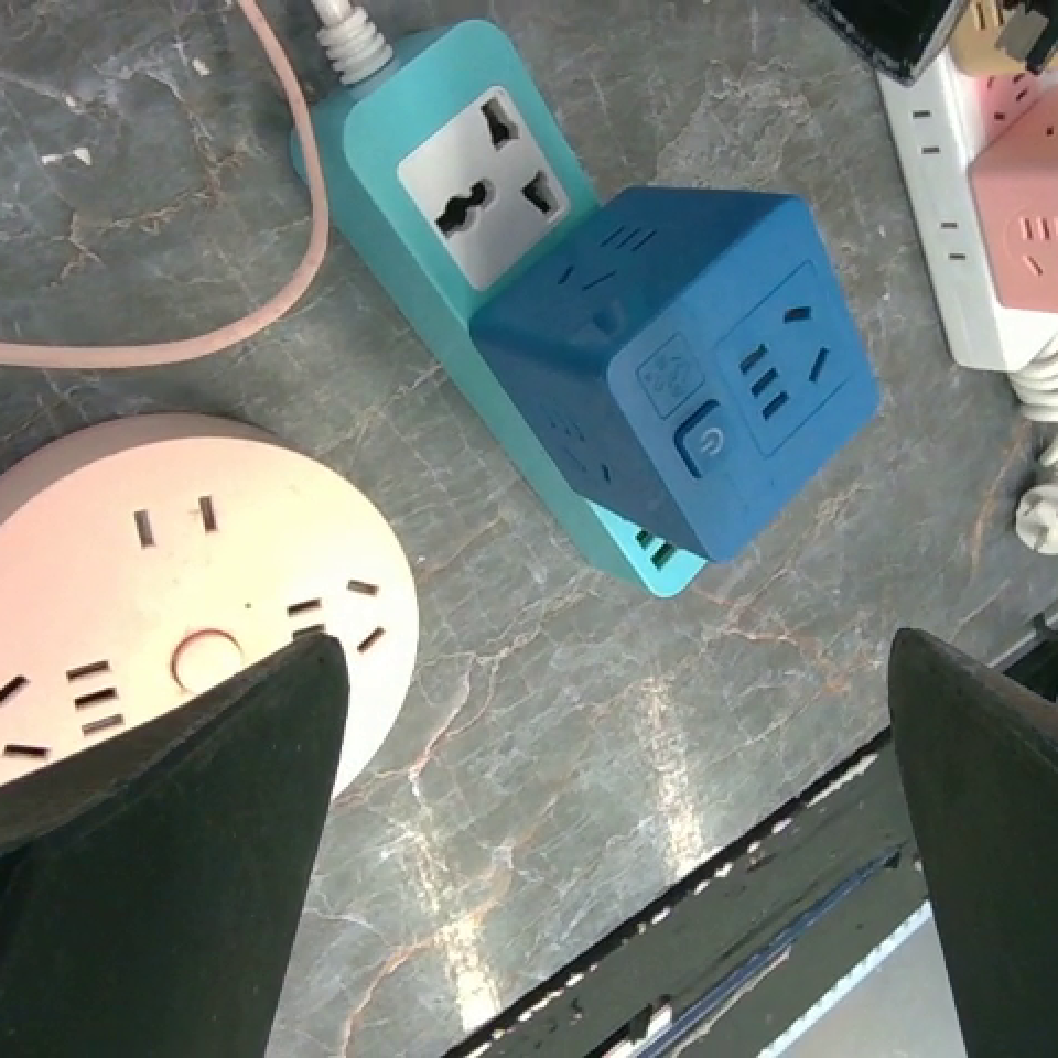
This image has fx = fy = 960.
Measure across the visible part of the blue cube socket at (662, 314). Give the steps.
Real span ≈ 7.9 cm
Edges: (586, 223), (803, 483)
Span in the image = sqrt((803 - 586)^2 + (483 - 223)^2) = 339 px
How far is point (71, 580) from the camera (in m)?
0.19
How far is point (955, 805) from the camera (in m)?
0.12
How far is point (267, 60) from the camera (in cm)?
21.1
